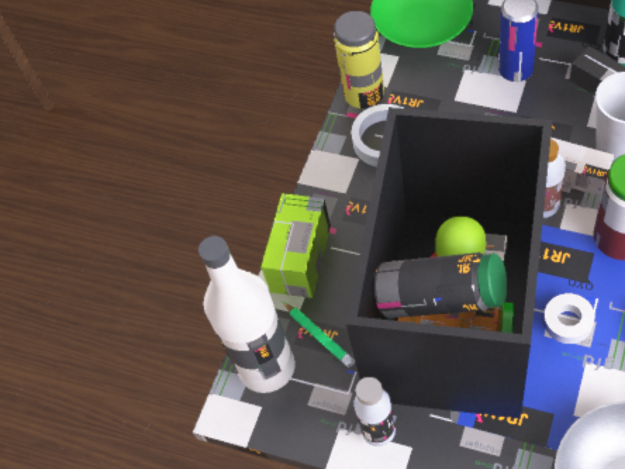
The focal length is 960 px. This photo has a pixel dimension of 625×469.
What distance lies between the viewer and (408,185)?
4.266ft

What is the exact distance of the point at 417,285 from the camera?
3.509ft

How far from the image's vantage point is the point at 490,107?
1.442m

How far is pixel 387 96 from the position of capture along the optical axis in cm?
148.0

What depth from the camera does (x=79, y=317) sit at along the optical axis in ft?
7.771
